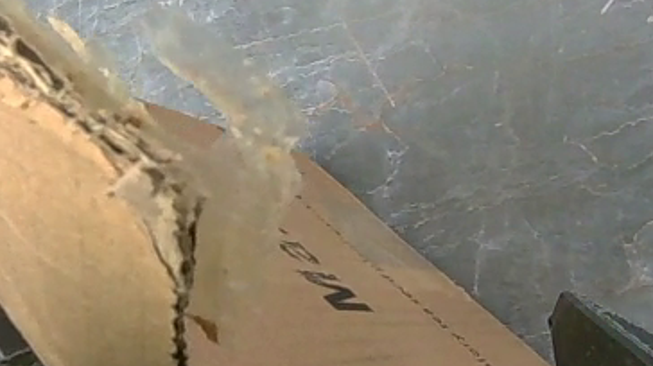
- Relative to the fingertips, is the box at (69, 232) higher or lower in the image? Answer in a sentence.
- The box at (69, 232) is higher in the image.
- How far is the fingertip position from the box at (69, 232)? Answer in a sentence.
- The gap is 8.3 centimetres.
